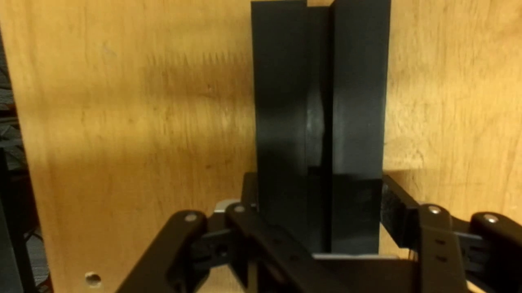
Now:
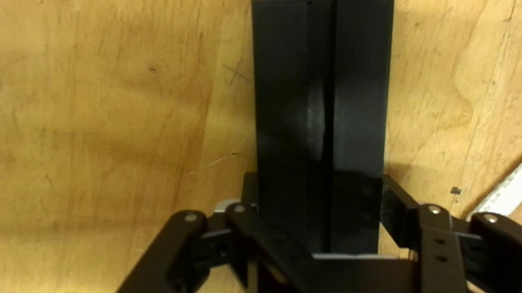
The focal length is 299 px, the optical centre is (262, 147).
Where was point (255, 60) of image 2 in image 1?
moved
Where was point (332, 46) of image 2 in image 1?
moved
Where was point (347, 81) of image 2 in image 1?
moved
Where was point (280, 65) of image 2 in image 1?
moved
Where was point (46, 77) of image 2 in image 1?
[413, 55]
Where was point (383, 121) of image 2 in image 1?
moved
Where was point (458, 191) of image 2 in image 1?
out of view
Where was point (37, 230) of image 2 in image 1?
hidden
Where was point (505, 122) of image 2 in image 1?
out of view
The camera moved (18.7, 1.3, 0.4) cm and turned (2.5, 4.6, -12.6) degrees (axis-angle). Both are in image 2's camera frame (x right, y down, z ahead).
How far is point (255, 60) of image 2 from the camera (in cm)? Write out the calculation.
Same point in image 1: it moved, so can't triangulate
Depth ≈ 13.5 cm
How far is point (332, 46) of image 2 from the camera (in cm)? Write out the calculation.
Same point in image 1: it moved, so can't triangulate
Depth ≈ 13.9 cm
